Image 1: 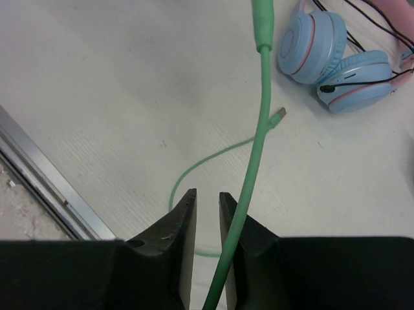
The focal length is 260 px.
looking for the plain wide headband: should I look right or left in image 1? Right.
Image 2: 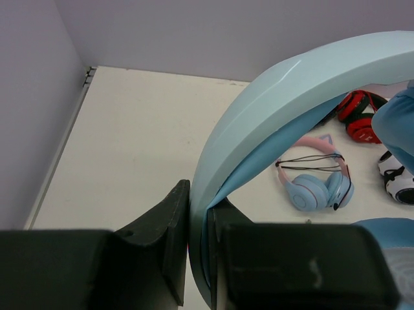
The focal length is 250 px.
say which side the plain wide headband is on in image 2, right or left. Right.
